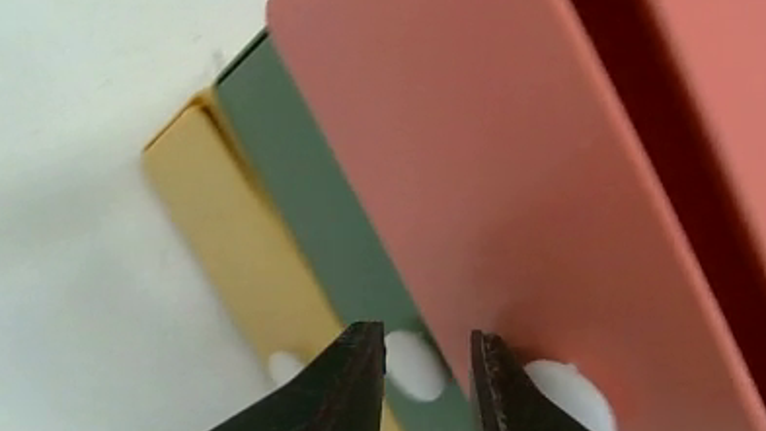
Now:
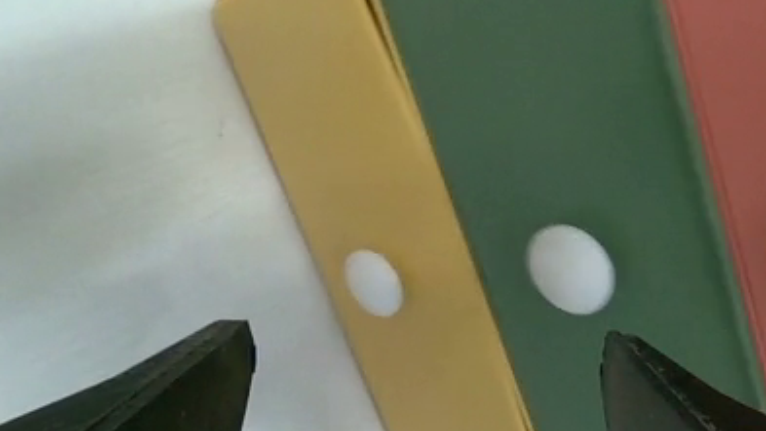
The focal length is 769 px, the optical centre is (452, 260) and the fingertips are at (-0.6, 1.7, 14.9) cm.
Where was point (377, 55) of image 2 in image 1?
[252, 200]
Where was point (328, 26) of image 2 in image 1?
[216, 177]
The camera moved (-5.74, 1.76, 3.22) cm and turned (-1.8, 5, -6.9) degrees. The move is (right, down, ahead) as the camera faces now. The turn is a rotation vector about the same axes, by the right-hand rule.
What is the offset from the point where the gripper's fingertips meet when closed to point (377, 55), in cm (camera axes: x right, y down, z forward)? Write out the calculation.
Same point in image 1: (252, 200)
Lens distortion: small
Without the rotation = (252, 200) rotated by (1.8, -5, 6.9) degrees = (188, 145)
Disparity in x = 188 - 377 = -189 px
Pixels from centre = 188 - 452 = -264 px
Depth = (focal length * move right - pixels from centre * move ahead) / disparity = (769 * (-5.74) - (-264) * 3.22) / (-189) = (-4414.06 - (-850.08)) / (-189) = -3563.98 / (-189) = 18.9 cm
Right of the camera = (x - centre x) * depth / focal length = (377 - 452) * 18.9 / 769 = -1.8 cm
Down from the camera = (y - centre y) * depth / focal length = (55 - 260) * 18.9 / 769 = -5.0 cm
From the fingertips = (right, down, depth) - fingertips = (-1.8, -5.0, 18.9) - (-0.6, 1.7, 14.9) = (-1.2, -6.7, 4.0) cm
Between the fingers? no
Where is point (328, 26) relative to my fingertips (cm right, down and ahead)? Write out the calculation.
Same point in image 1: (216, 177)
Lens distortion: small
Without the rotation = (216, 177) rotated by (1.8, -5, 6.9) degrees = (153, 117)
Disparity in x = 153 - 328 = -175 px
Pixels from centre = 153 - 452 = -299 px
Depth = (focal length * move right - pixels from centre * move ahead) / disparity = (769 * (-5.74) - (-299) * 3.22) / (-175) = (-4414.06 - (-962.78)) / (-175) = -3451.28 / (-175) = 19.7 cm
Right of the camera = (x - centre x) * depth / focal length = (328 - 452) * 19.7 / 769 = -3.2 cm
Down from the camera = (y - centre y) * depth / focal length = (26 - 260) * 19.7 / 769 = -6.0 cm
From the fingertips = (right, down, depth) - fingertips = (-3.2, -6.0, 19.7) - (-0.6, 1.7, 14.9) = (-2.6, -7.7, 4.8) cm
Between the fingers? no
